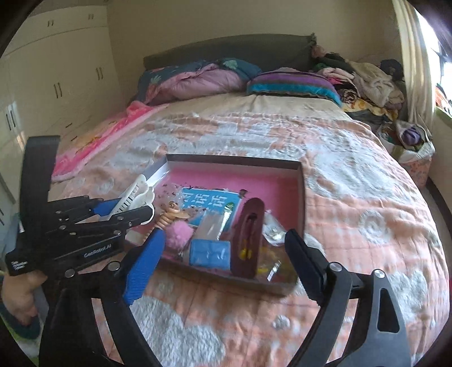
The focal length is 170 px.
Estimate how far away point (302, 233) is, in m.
0.187
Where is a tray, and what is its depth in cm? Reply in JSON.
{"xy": [276, 181], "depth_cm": 31.2}
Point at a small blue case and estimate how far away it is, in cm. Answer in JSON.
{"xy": [209, 254], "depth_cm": 17.1}
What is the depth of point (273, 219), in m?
0.222
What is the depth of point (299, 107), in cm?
73.7
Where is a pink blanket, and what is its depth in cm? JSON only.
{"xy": [98, 139], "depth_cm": 70.5}
